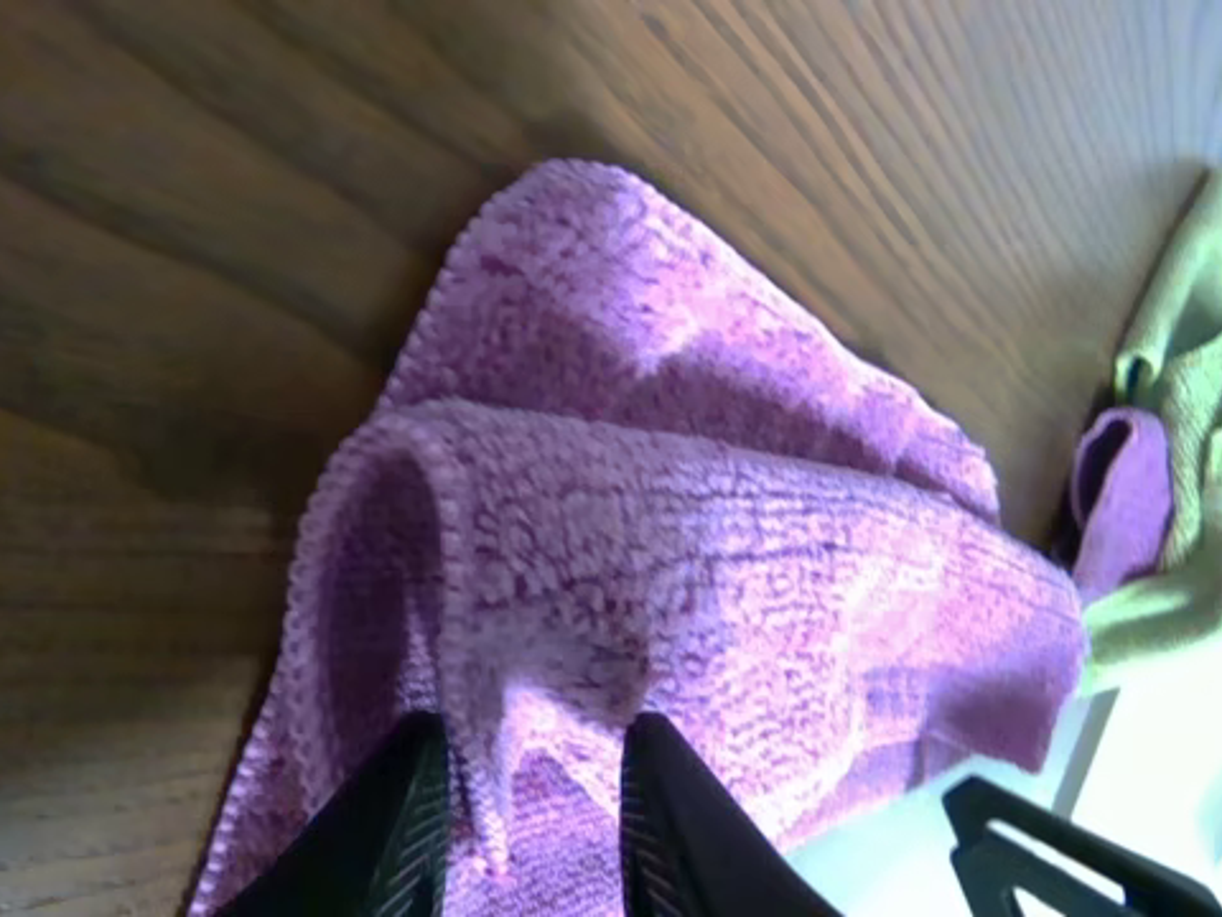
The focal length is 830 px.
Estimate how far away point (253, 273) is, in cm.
8.7
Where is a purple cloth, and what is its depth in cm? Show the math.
Pixel: (1118, 475)
Edge pixels: (1073, 506), (1172, 503)
Size in the image = sqrt((1172 - 1073)**2 + (506 - 503)**2) = 99 px
Real size ~ 5.1 cm
Distance = focal length * real size / size in the image = 830 * 5.1 / 99 = 42.8 cm
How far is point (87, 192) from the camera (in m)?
0.074
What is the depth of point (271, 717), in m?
0.101
